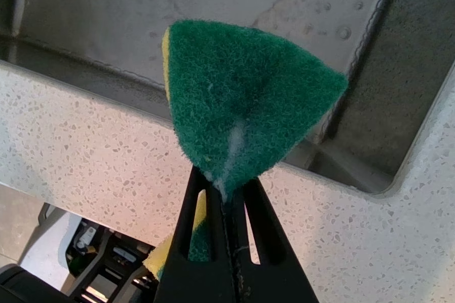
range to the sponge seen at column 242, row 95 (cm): 10.0
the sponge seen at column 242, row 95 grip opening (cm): 4.4
